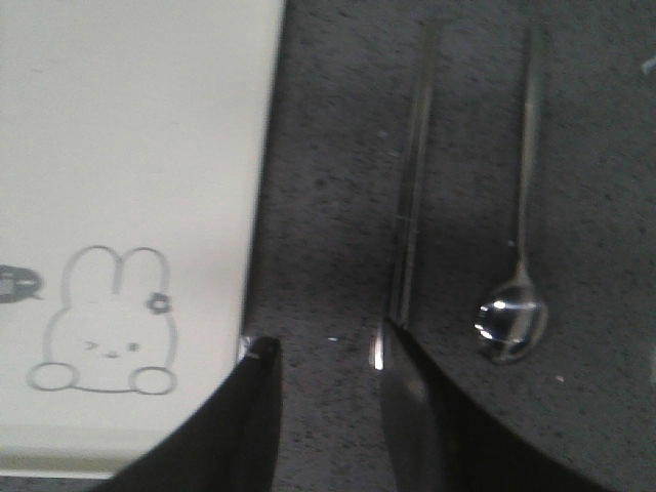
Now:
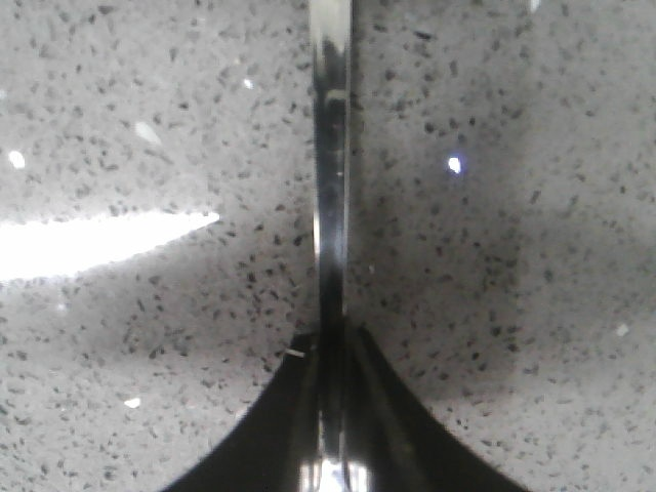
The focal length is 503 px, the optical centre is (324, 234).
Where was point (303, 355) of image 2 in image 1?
on the gripper
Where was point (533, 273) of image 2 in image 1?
[598, 195]
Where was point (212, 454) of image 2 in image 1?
on the gripper
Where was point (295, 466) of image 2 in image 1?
on the gripper
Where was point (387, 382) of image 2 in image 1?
on the gripper
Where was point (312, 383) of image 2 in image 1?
on the gripper
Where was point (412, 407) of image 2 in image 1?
on the gripper
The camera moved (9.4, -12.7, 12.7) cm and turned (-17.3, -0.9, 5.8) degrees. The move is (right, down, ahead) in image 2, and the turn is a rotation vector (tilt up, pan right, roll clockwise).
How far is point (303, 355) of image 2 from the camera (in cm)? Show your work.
In image 1: it moves with the camera, so can't triangulate
Depth by eye ≈ 10.1 cm
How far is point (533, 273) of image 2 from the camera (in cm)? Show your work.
In image 1: (598, 195)
Lens distortion: small
Corrected for the turn = (598, 195) rotated by (17.3, 0.9, -5.8) degrees = (618, 1)
Shift in y = 1 − 273 = -272 px
Pixels from centre = 1 − 234 = -233 px
Depth = (focal length × move down − pixels from centre × move ahead) ÷ shift = (503 × (-12.7) − (-233) × 12.7) ÷ (-272) = (-6388.1 − (-2959.1)) ÷ (-272) = -3429 ÷ (-272) = 12.6 cm
